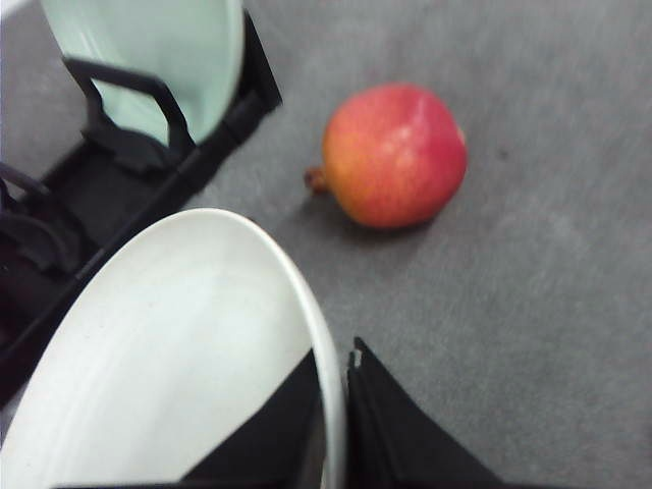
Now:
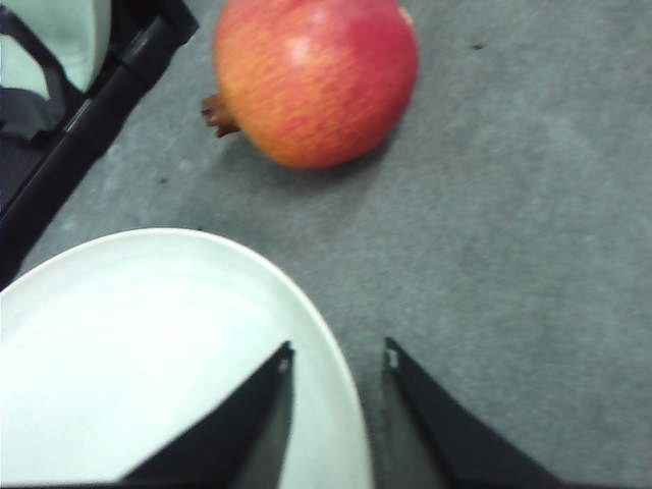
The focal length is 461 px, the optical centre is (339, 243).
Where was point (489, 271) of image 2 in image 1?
[506, 319]
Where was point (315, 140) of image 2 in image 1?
[392, 210]
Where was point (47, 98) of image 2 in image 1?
[167, 145]
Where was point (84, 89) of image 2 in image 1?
[198, 143]
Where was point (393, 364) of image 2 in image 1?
on the gripper
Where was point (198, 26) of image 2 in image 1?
[281, 102]
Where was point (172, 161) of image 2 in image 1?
[260, 205]
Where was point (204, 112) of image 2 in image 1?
[305, 177]
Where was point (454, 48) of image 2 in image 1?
[488, 153]
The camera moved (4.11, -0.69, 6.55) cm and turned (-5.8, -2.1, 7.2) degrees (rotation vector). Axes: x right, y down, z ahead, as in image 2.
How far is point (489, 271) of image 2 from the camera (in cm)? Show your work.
Same point in image 1: (506, 319)
Lens distortion: small
With the camera's turn undone = (506, 319) rotated by (5.8, 2.1, -7.2) degrees = (529, 250)
Parallax in x = 529 − 489 = 40 px
Pixels from centre = 529 − 339 = 190 px
Depth = (focal length × move right − pixels from centre × move ahead) / parallax = (461 × 4.11 − 190 × 6.55) / 40 = (1894.71 − 1244.5) / 40 = 650.21 / 40 = 16.3 cm
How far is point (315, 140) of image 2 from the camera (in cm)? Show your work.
Same point in image 1: (392, 210)
Lens distortion: small
With the camera's turn undone = (392, 210) rotated by (5.8, 2.1, -7.2) degrees = (402, 155)
Parallax in x = 402 − 315 = 87 px
Pixels from centre = 402 − 339 = 63 px
Depth = (focal length × move right − pixels from centre × move ahead) / parallax = (461 × 4.11 − 63 × 6.55) / 87 = (1894.71 − 412.65) / 87 = 1482.06 / 87 = 17.0 cm
